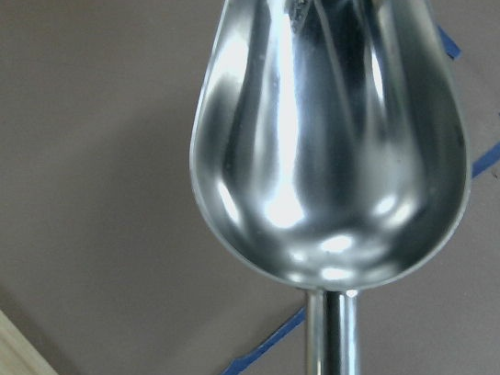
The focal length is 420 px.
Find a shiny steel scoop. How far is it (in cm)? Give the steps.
Pixel: (330, 136)
Edges: (205, 218), (460, 218)
Size in the image = 460 - 205 = 255 px
True size ≈ 9.8 cm
Depth = focal length × true size / size in the image = 420 × 9.8 / 255 = 16.1 cm
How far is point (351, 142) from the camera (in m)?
0.162
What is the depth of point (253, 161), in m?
0.163
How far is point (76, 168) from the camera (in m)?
0.279
